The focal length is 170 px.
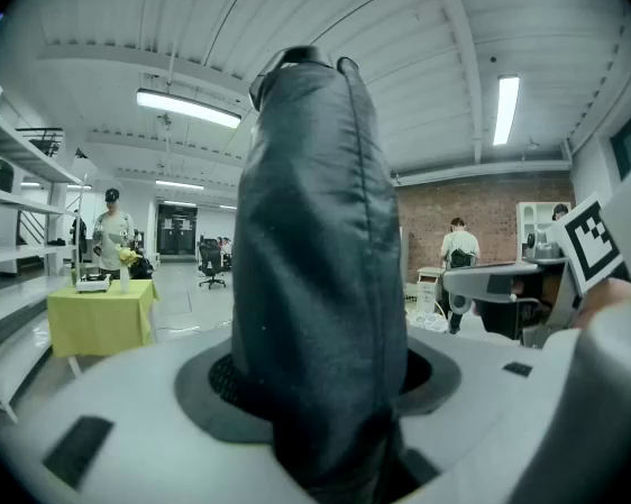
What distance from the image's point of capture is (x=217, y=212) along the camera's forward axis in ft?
17.137

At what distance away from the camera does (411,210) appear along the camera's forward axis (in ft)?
10.724

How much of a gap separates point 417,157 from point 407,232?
1498mm

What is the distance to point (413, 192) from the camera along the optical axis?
3.190m

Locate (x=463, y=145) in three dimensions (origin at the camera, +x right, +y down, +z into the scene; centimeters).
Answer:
(245.8, -172.6, 193.9)

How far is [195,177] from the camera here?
367.2 centimetres

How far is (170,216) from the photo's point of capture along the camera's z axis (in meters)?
4.560

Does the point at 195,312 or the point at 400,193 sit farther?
the point at 400,193

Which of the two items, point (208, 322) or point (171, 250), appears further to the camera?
point (171, 250)

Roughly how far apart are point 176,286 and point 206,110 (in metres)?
3.574

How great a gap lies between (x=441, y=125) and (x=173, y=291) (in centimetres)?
548.8

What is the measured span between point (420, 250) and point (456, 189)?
1.449 m

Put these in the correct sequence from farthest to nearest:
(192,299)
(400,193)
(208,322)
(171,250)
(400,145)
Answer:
(171,250) > (400,193) > (192,299) > (400,145) > (208,322)

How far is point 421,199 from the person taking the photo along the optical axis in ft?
10.157

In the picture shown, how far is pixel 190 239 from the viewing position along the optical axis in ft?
16.661

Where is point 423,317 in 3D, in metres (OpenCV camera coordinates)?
(1.030, 0.640, 1.420)

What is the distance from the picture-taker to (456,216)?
2.654 meters
